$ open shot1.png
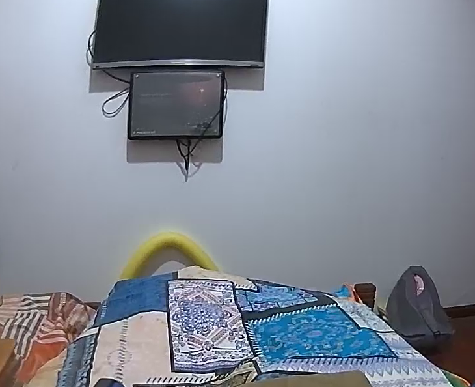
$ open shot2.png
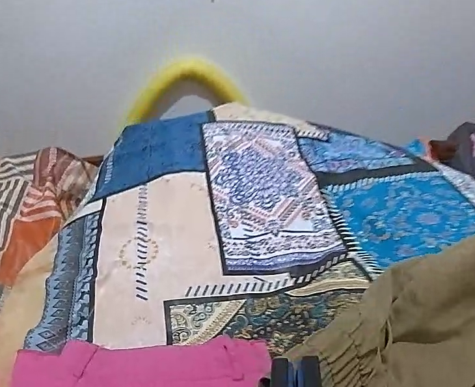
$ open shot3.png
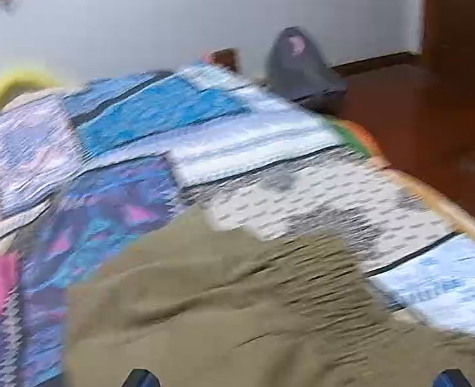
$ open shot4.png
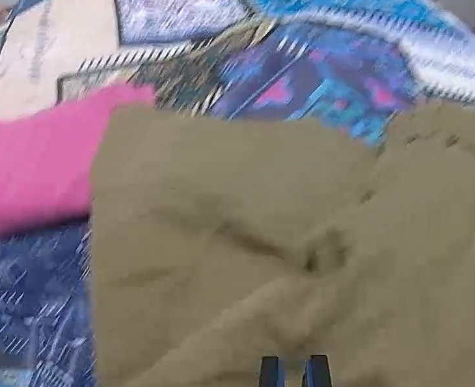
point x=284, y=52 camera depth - 0.3 metres.
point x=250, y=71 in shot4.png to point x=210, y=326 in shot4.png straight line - 0.2 metres.
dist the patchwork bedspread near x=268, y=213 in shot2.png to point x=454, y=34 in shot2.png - 1.4 metres.
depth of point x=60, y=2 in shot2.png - 1.2 metres.
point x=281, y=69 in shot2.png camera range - 1.5 metres.
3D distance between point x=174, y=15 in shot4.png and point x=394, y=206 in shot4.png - 0.4 metres.
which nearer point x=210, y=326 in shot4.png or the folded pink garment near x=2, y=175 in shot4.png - Point x=210, y=326 in shot4.png.
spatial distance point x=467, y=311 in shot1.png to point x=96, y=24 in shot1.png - 2.5 metres.
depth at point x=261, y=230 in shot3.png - 0.4 metres.
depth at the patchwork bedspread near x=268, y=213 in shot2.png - 0.6 metres.
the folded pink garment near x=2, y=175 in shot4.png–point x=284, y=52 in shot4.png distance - 0.2 metres.
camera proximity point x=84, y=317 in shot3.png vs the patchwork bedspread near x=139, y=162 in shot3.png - Point x=84, y=317 in shot3.png.
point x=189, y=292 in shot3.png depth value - 0.2 metres.
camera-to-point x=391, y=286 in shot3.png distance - 0.3 metres.
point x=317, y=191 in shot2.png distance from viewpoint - 0.6 metres.
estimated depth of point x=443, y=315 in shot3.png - 0.3 metres.
